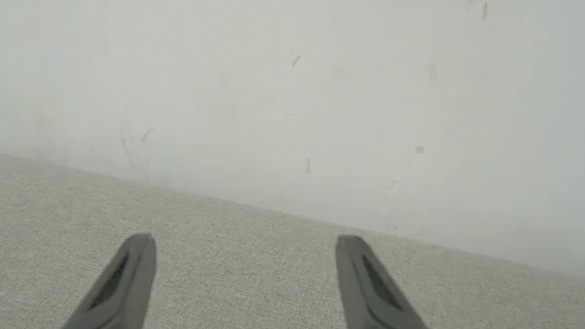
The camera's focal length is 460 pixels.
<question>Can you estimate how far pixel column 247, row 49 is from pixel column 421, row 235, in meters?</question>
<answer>0.309</answer>
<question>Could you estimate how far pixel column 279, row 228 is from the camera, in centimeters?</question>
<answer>43.0</answer>
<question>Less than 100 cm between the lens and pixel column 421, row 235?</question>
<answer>yep</answer>
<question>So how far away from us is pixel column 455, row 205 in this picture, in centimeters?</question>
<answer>55.4</answer>
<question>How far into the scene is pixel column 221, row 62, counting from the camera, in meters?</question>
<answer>0.543</answer>
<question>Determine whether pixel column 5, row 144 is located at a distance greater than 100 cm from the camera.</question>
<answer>nope</answer>
